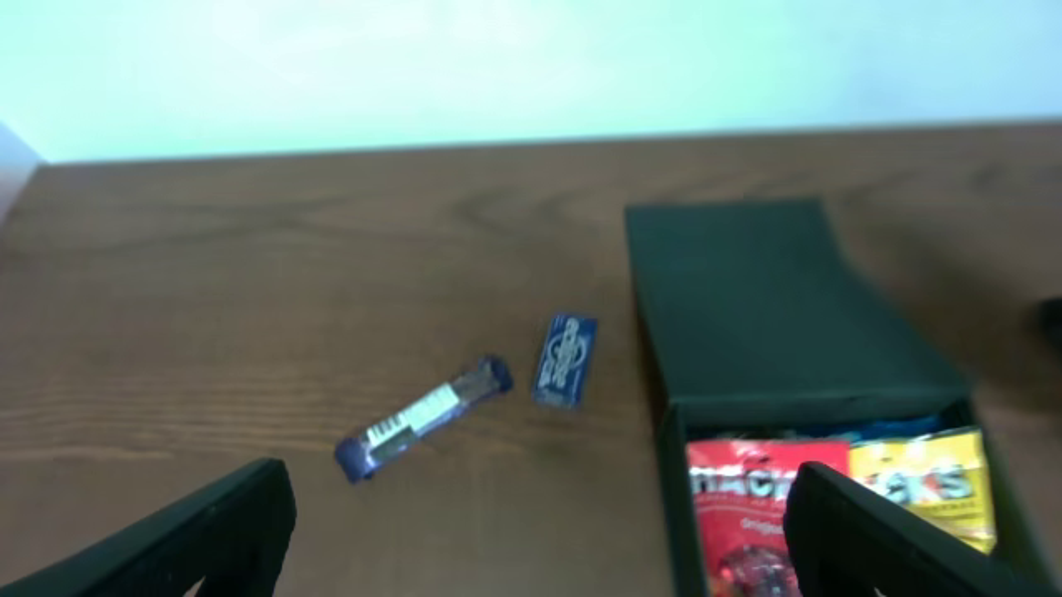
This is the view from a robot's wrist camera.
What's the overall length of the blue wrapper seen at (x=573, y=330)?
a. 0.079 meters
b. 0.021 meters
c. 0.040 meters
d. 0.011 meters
a.
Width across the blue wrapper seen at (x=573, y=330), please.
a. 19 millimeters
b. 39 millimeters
b.
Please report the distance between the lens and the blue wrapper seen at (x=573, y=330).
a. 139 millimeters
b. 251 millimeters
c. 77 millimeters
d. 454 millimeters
d.
